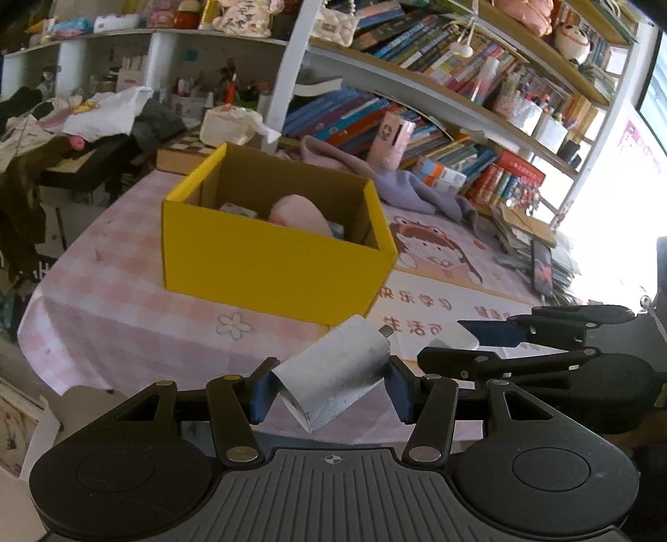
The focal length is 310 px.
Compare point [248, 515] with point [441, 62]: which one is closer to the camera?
Point [248, 515].
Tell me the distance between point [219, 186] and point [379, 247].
28.4 cm.
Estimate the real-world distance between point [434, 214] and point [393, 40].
49.4 cm.
